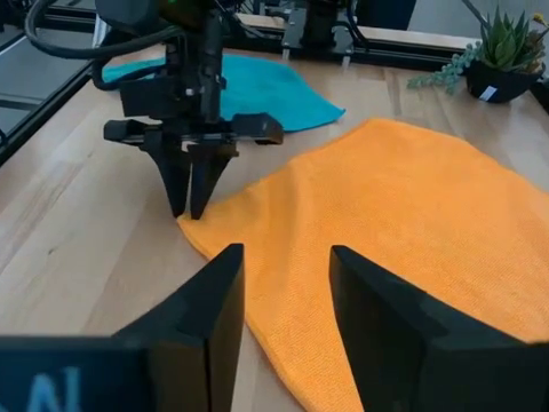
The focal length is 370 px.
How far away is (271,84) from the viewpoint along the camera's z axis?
579mm

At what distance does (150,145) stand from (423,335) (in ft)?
1.111

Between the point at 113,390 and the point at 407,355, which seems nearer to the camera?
the point at 113,390

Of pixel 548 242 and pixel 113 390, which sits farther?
pixel 548 242

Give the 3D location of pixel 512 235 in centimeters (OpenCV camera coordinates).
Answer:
(24.8, 3.0, 40.4)

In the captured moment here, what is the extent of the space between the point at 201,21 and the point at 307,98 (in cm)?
26.8

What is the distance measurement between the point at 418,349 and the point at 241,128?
293 mm

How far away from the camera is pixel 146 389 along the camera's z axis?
0.040m

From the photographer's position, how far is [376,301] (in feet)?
0.257

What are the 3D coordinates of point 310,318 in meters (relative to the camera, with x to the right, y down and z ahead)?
(0.029, 0.093, 0.310)

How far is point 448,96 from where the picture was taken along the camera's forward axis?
613 mm

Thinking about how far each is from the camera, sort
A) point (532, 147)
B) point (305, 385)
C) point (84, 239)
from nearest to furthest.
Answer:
point (305, 385)
point (84, 239)
point (532, 147)

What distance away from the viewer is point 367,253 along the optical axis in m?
0.364

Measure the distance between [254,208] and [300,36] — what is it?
16.09 inches

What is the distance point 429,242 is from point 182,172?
259 millimetres

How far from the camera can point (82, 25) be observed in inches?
26.67

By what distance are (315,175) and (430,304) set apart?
0.372m

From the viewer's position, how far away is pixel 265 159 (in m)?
0.457

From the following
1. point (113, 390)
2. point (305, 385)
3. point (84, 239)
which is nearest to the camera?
point (113, 390)

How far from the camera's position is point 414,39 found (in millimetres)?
727

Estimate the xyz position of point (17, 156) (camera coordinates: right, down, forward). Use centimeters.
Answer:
(-30.7, -5.9, 42.1)

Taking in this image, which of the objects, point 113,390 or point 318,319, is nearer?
point 113,390

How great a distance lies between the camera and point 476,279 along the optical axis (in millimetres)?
356
